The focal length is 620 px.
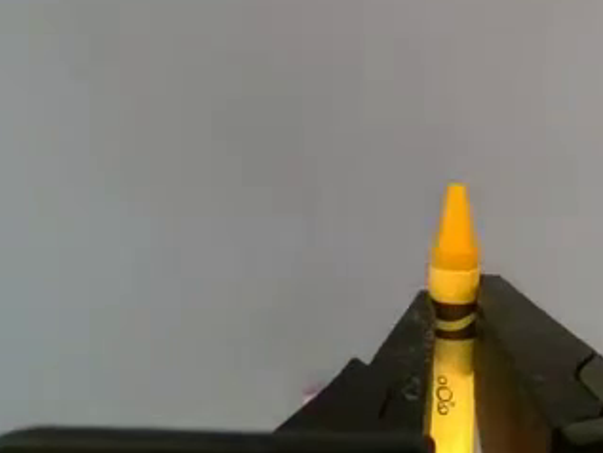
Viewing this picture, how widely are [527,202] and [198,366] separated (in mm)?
86

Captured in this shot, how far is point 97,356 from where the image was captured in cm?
13.8

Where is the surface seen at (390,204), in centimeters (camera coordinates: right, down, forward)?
(2.1, -0.5, 14.1)

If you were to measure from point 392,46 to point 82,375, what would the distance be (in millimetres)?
98

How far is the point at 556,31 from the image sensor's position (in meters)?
0.138

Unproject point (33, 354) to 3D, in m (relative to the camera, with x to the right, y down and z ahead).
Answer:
(-0.055, 0.027, 0.136)

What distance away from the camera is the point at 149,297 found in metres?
0.137

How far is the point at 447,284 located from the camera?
0.094m

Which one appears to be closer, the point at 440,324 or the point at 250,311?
the point at 440,324

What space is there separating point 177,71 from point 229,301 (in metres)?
0.050

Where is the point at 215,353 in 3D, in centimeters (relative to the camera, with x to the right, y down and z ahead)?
(-1.9, 2.8, 14.1)

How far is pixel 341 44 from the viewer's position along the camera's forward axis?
0.433 feet

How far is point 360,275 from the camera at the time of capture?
0.143 metres

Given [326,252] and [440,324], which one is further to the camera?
[326,252]

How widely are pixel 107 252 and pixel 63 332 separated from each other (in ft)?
0.063

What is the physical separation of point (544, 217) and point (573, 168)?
0.014m

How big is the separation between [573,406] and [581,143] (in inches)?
3.99

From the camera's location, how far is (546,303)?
5.98 inches

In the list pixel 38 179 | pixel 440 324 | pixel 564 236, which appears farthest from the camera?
pixel 564 236

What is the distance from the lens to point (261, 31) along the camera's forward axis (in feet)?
0.423

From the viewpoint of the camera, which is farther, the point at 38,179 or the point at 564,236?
the point at 564,236

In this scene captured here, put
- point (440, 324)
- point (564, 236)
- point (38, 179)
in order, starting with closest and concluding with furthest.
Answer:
point (440, 324), point (38, 179), point (564, 236)

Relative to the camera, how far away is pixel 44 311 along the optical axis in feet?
0.441
